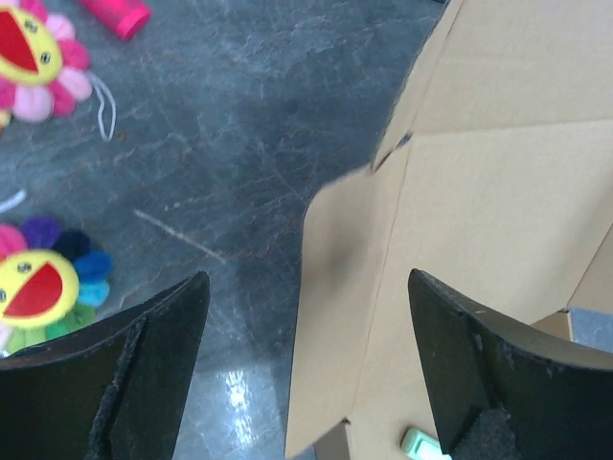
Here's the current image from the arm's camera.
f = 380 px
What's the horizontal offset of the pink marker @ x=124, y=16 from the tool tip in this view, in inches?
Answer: 4.3 inches left
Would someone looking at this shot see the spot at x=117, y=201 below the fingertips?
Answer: no
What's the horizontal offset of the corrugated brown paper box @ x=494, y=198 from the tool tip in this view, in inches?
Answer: 3.8 inches right
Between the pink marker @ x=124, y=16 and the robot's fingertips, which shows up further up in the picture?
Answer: the pink marker @ x=124, y=16
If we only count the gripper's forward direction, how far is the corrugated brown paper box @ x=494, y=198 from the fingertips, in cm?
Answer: 5.7 centimetres
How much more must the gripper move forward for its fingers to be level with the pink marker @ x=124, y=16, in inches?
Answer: 6.1 inches
